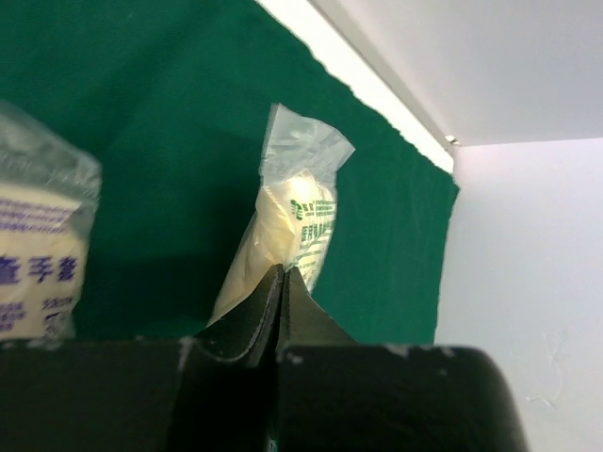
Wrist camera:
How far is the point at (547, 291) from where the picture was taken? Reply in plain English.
I'd estimate 50.3 centimeters.
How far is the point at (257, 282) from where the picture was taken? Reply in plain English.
I'd estimate 14.6 centimeters.
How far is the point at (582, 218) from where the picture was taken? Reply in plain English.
I'd estimate 48.9 centimeters.
